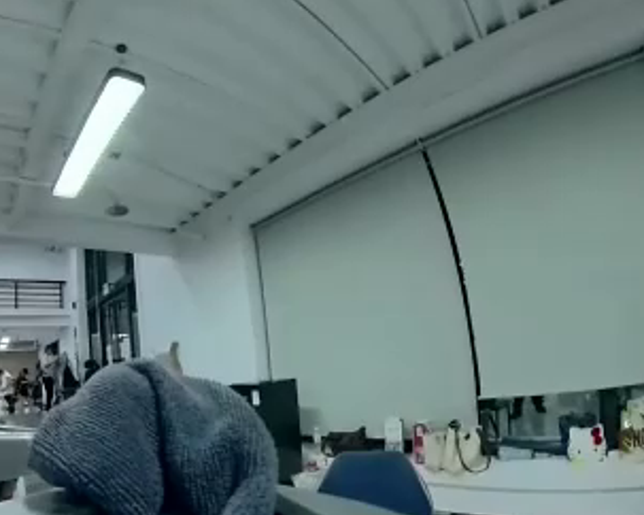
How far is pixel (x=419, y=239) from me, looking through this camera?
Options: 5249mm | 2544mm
2544mm
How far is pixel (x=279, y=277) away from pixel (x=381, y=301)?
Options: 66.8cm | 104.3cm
104.3cm
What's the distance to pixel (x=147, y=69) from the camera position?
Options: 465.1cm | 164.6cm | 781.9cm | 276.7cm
164.6cm
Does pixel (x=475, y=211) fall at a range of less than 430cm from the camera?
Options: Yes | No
Yes
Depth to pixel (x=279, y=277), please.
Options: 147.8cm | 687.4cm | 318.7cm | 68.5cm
318.7cm
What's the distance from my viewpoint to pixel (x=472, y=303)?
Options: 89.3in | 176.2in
89.3in
